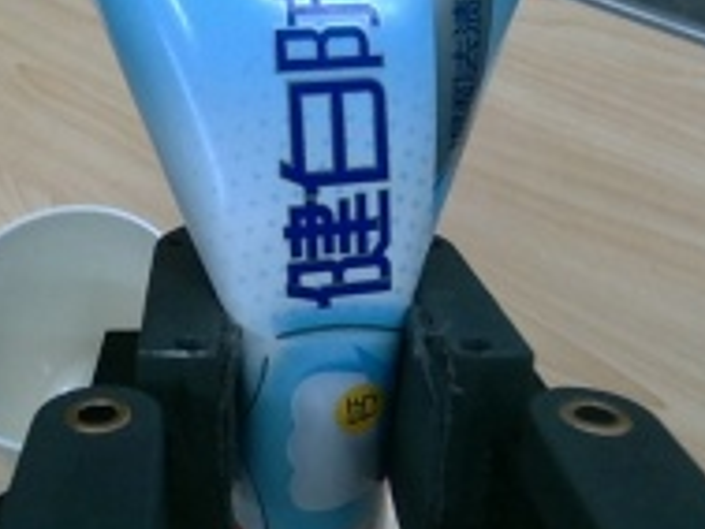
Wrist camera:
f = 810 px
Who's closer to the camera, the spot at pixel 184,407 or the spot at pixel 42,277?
the spot at pixel 184,407

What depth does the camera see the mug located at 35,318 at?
about 25.7 cm

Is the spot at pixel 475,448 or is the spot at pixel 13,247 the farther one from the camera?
the spot at pixel 13,247

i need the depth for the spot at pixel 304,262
about 8.0 cm

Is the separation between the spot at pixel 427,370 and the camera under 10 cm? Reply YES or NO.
YES

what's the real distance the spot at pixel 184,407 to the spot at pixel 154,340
about 0.7 cm

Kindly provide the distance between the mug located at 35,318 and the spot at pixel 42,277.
about 1.8 cm

